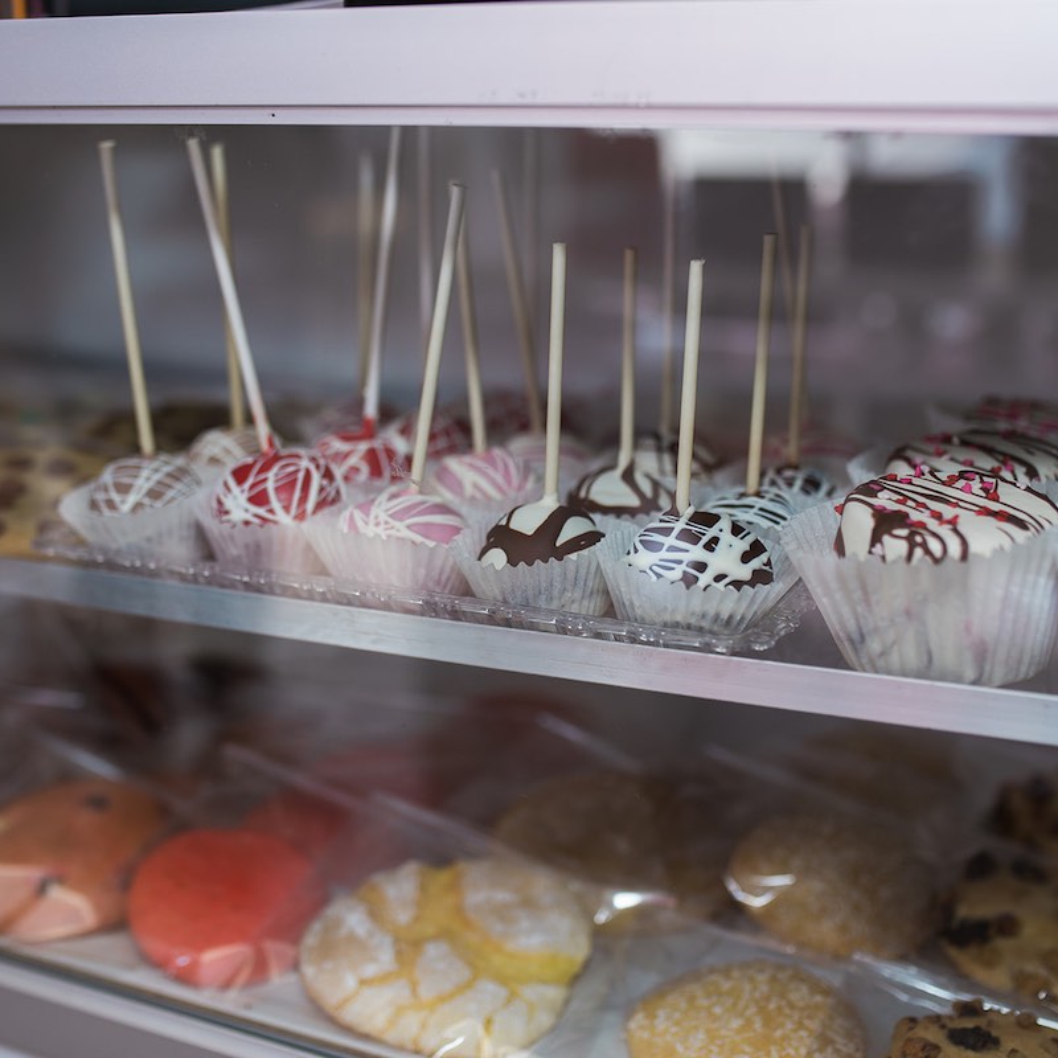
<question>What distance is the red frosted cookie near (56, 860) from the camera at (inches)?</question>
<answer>Maybe 22 in.</answer>
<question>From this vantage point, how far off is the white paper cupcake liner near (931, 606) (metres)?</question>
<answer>Estimated at 0.42 m.</answer>
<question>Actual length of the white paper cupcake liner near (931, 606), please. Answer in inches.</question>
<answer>3 in, roughly.</answer>
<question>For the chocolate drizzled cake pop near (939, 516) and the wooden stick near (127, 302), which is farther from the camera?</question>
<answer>Probably the wooden stick.</answer>
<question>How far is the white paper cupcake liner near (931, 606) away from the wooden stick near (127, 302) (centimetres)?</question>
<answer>About 27 cm.</answer>
